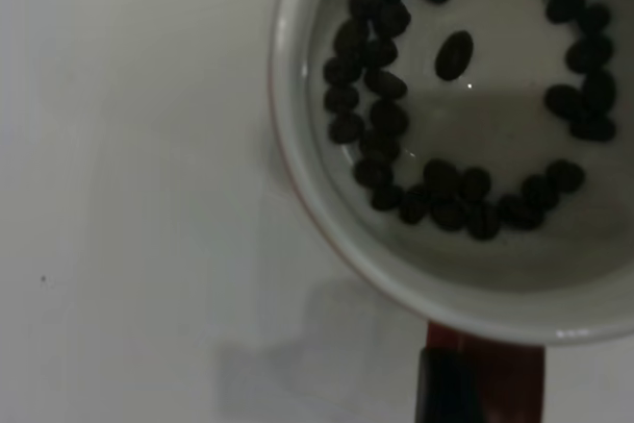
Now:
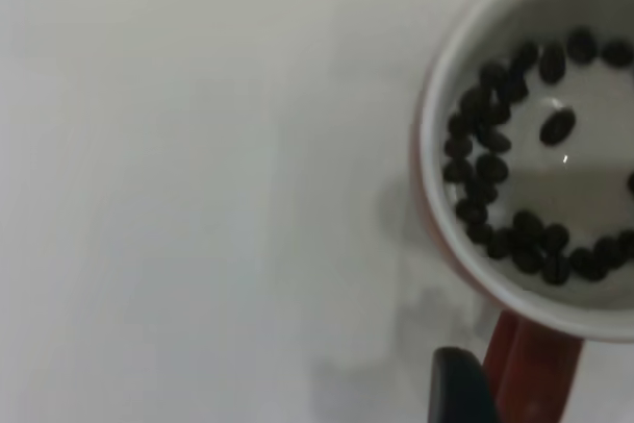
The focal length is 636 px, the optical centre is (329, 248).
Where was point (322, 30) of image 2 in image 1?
out of view
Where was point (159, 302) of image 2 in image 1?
out of view
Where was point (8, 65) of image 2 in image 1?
out of view
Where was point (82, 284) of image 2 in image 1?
out of view
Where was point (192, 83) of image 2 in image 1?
out of view
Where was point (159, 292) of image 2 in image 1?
out of view
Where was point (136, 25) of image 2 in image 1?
out of view
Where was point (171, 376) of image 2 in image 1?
out of view
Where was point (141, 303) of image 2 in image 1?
out of view
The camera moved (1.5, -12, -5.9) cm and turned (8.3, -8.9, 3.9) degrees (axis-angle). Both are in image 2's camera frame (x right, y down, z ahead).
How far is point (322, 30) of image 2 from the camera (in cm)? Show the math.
Match in image 1: out of view, so can't triangulate
Estimated depth ≈ 24.3 cm
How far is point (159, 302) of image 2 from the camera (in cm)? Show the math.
Match in image 1: out of view, so can't triangulate
Estimated depth ≈ 26.7 cm
